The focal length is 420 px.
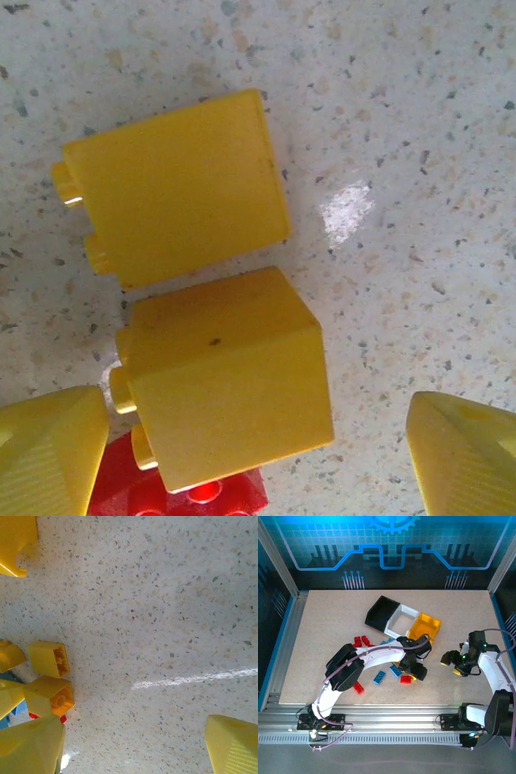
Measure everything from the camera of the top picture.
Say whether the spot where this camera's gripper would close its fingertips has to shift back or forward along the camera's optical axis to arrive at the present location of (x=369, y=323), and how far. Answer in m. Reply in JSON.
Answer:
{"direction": "forward", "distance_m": 0.030}

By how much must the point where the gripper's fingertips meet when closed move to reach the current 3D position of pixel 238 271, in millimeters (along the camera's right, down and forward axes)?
(-4, -31, 15)

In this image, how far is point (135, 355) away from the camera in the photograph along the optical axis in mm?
83

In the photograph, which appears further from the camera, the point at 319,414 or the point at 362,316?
the point at 362,316

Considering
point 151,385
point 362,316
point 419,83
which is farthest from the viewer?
point 362,316

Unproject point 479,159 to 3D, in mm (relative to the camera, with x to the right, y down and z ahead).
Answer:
(60, -26, 113)

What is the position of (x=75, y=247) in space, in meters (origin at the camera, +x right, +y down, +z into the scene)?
(-0.043, -0.003, 0.096)

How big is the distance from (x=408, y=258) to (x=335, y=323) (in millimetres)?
27

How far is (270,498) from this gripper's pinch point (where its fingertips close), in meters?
0.07

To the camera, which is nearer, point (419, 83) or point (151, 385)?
point (151, 385)

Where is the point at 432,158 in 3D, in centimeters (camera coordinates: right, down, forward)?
(4.5, -2.6, 10.9)

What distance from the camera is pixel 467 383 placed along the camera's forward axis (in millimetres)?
142

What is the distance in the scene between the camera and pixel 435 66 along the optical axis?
101mm

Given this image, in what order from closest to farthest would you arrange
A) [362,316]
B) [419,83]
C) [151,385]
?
[151,385] < [419,83] < [362,316]

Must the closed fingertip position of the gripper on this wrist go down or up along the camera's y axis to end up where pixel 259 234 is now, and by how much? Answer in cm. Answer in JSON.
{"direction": "up", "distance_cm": 3.9}

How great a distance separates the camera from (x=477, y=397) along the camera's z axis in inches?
5.74

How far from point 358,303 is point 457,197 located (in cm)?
4.0

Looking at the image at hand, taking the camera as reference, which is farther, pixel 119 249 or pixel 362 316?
pixel 362 316

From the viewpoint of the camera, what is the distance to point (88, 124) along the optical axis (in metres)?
0.09

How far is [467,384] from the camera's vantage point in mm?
143

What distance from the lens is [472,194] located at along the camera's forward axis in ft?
0.38

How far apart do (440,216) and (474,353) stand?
2.07 inches

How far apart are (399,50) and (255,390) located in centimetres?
8.3

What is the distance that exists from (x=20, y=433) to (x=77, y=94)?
0.214ft

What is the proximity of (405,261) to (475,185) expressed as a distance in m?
0.03

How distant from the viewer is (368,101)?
10.0 cm

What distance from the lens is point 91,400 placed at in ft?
0.28
